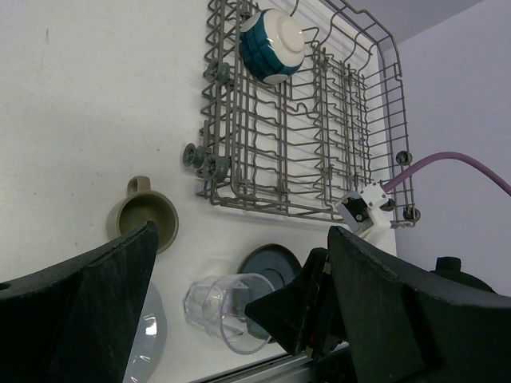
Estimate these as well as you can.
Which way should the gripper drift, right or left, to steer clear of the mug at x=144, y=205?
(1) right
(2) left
(1) right
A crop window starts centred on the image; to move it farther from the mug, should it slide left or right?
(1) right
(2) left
(1) right
